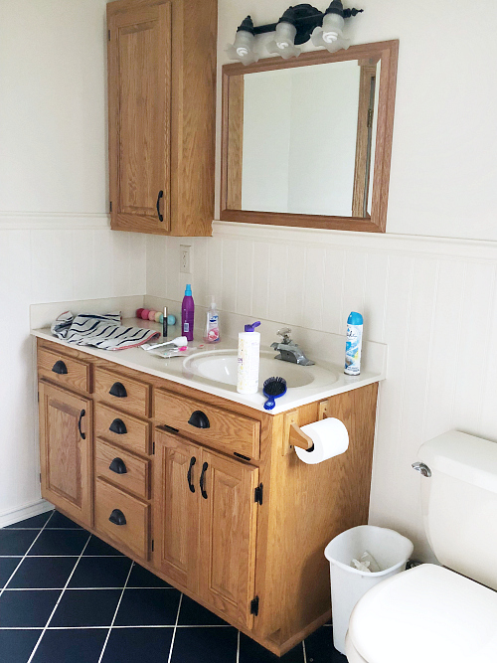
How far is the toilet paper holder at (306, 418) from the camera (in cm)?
180.0
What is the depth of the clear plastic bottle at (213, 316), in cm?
248.6
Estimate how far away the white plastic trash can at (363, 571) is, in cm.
198.7
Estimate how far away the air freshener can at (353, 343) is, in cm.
204.1
